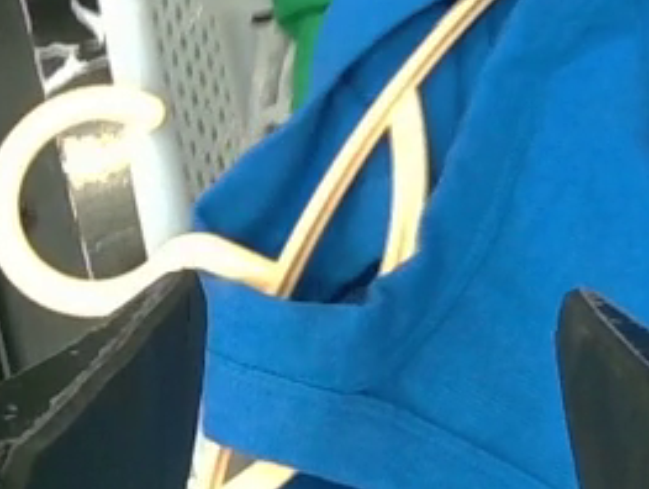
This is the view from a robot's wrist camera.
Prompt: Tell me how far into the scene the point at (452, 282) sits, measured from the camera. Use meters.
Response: 0.276 m

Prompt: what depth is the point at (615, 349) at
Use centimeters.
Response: 11.2 cm

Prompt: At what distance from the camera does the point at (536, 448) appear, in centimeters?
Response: 27.0 cm

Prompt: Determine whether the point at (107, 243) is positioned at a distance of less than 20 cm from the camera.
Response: no

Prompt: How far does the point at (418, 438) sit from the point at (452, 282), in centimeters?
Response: 4.4 cm

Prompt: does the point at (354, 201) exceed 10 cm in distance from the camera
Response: yes

